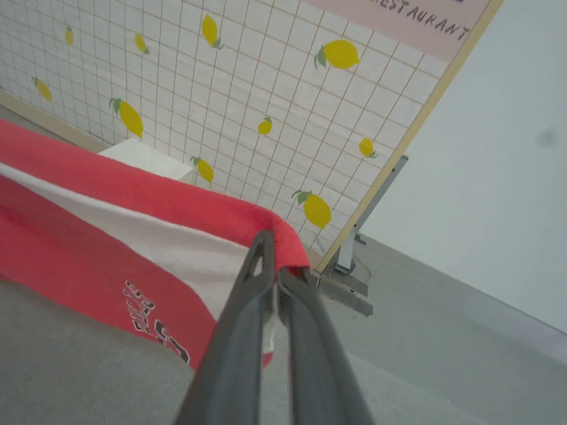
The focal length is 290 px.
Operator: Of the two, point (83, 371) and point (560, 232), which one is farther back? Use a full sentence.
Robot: Comparing point (560, 232) and point (83, 371), the more distant object is point (560, 232).
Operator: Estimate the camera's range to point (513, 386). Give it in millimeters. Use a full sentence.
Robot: The camera is separated from point (513, 386) by 858 mm.
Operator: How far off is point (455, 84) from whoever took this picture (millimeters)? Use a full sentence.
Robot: The depth of point (455, 84) is 670 mm.
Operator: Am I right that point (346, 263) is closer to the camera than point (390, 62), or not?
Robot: no
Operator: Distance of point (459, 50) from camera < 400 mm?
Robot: no
